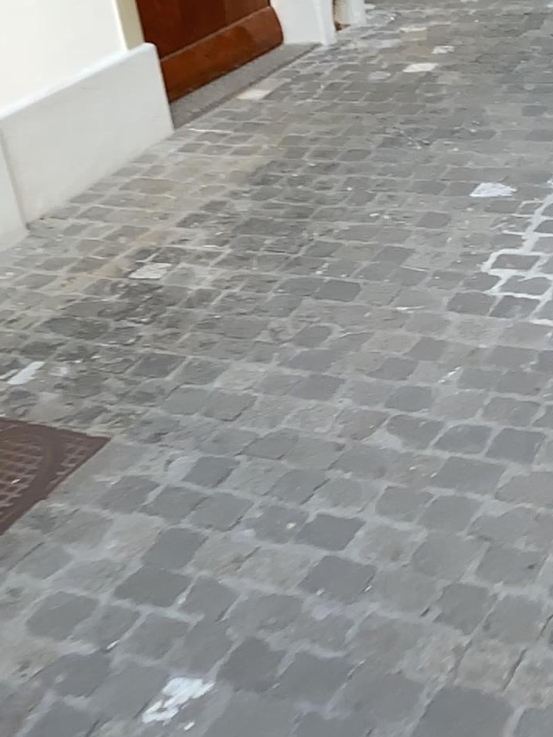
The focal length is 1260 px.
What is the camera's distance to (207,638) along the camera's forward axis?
6.42 feet

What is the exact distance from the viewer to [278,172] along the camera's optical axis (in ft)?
12.3

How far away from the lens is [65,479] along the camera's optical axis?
244 centimetres

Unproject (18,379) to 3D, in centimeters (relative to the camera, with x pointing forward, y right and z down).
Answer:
(282, -57, 2)

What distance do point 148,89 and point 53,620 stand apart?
8.01ft

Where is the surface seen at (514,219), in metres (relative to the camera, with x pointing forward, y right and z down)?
(3.16, 0.60, -0.38)

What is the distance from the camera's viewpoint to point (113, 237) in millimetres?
3489

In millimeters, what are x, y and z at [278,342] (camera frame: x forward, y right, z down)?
(2767, 5, -55)

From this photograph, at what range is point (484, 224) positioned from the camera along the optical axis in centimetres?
315

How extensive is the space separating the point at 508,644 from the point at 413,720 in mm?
197

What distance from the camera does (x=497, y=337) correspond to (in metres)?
2.63

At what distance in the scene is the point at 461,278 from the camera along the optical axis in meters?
2.91

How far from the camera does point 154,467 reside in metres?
2.41

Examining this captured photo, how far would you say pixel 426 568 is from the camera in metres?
2.02
